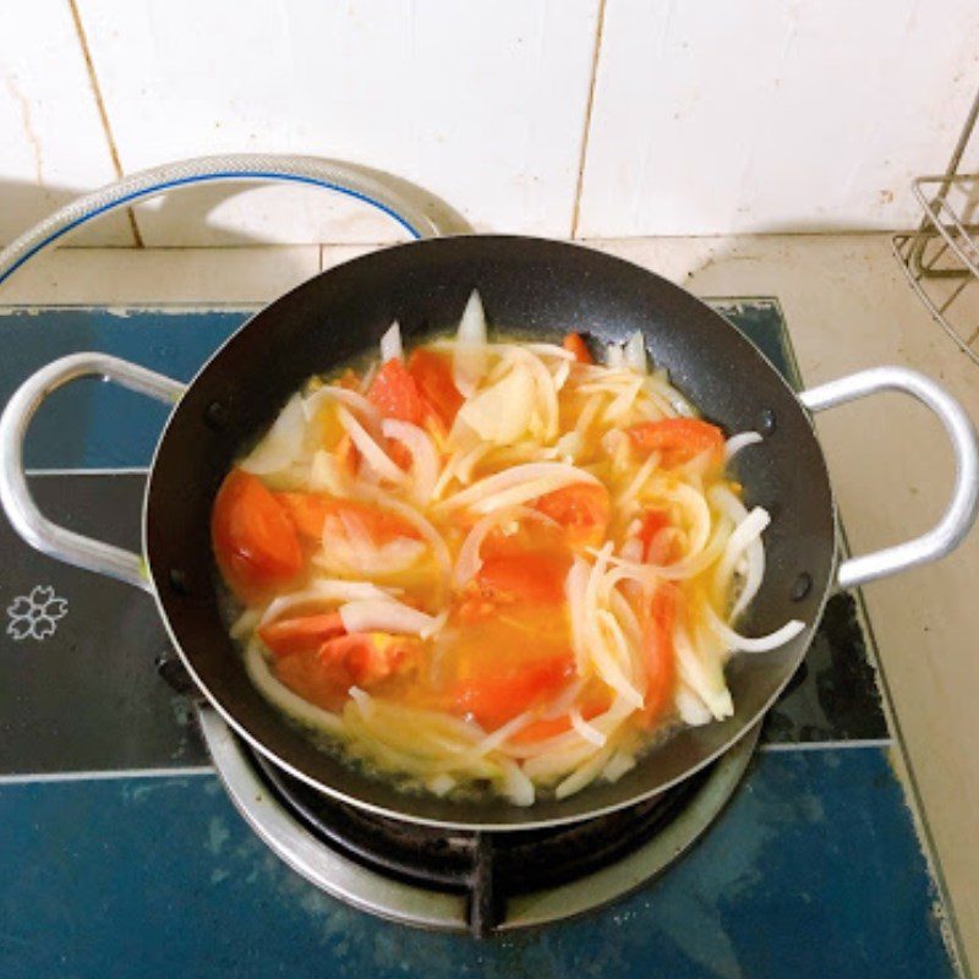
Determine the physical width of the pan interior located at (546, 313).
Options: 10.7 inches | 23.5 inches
10.7 inches
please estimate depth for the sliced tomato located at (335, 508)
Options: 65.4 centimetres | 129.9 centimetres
65.4 centimetres
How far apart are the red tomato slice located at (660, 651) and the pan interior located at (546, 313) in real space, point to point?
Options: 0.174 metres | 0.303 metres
0.174 metres
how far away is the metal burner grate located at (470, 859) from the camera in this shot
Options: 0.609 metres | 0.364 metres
0.609 metres
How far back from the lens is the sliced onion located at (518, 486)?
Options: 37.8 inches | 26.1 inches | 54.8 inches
26.1 inches
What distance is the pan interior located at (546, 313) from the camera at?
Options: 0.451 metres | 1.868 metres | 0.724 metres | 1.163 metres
0.724 metres
